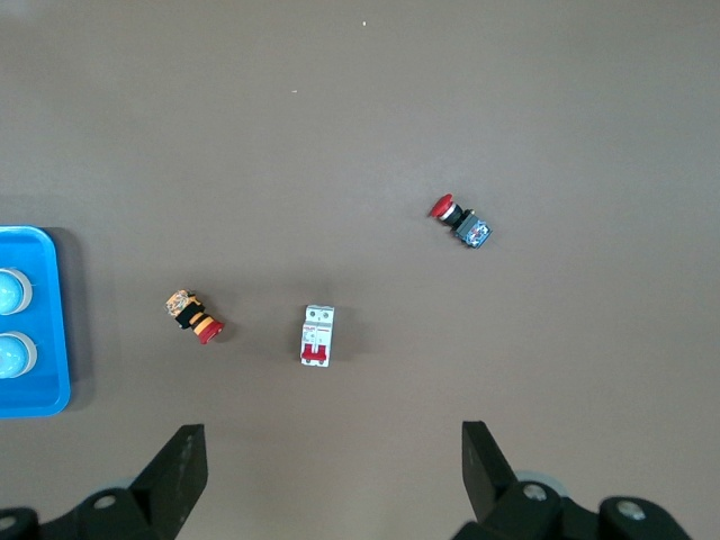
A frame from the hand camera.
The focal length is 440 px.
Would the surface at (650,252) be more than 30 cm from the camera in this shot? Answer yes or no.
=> Yes.
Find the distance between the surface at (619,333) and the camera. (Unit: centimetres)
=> 62.0 cm.
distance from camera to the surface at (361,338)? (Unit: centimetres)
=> 62.0 cm.
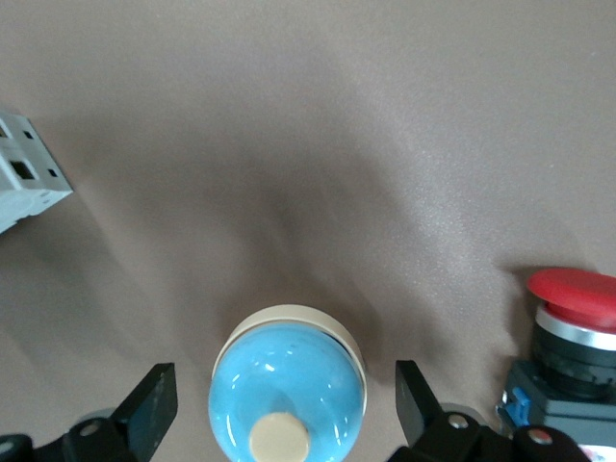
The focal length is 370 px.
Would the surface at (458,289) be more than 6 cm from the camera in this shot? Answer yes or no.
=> Yes.
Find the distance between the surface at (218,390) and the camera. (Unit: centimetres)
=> 13.1 cm.
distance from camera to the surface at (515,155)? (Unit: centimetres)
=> 14.0 cm.
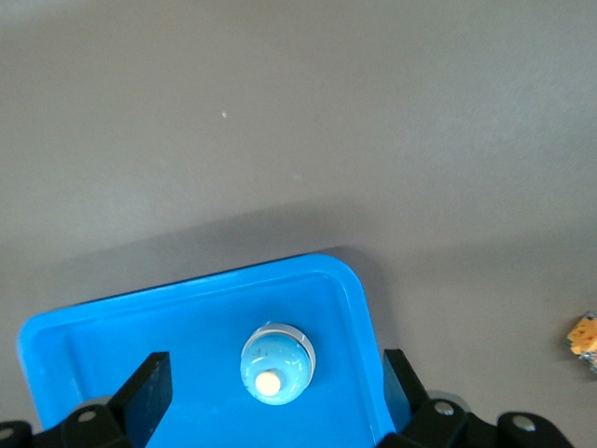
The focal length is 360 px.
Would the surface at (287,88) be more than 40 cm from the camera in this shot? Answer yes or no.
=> No.
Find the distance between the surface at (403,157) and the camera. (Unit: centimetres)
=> 28.5 cm.
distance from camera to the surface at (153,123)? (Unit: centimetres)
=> 31.9 cm.
